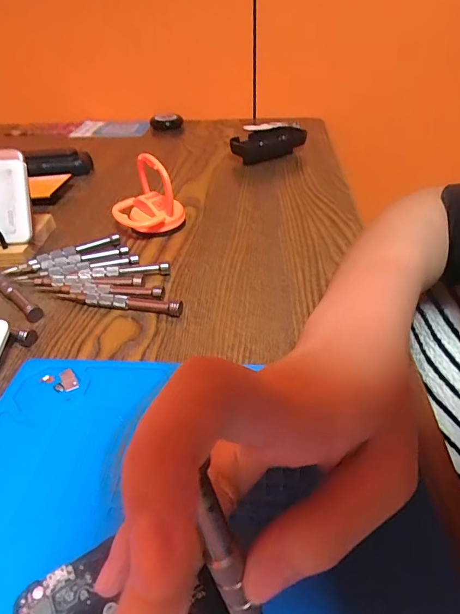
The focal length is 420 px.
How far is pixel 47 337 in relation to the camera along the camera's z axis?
0.296 metres

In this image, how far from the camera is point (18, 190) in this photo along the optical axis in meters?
0.369

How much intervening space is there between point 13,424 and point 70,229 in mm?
261

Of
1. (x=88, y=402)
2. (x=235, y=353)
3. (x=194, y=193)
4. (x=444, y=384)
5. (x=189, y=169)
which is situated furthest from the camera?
(x=189, y=169)

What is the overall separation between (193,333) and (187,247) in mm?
127

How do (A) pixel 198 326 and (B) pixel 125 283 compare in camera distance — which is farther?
(B) pixel 125 283

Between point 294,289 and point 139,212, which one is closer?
point 294,289

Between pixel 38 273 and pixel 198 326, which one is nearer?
pixel 198 326

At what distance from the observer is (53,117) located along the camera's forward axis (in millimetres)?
1187

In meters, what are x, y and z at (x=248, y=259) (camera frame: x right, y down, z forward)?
(0.017, -0.042, 0.372)

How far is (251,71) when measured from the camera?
740 mm

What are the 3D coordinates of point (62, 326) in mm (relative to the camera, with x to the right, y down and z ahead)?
(-121, 14, 306)

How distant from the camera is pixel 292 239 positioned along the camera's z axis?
0.399 meters

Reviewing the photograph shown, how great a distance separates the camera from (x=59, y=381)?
25.9cm

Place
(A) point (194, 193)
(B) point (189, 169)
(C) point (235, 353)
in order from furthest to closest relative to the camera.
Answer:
(B) point (189, 169) → (A) point (194, 193) → (C) point (235, 353)

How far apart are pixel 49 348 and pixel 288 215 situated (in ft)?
0.883

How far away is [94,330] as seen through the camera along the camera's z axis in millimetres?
301

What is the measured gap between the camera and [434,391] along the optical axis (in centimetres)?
33.2

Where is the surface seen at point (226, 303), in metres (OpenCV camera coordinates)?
(-0.003, -0.003, 0.320)

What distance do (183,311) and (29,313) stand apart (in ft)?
0.370

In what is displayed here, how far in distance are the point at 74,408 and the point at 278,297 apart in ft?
0.543

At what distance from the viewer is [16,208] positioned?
0.370m

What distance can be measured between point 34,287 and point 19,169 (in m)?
0.110
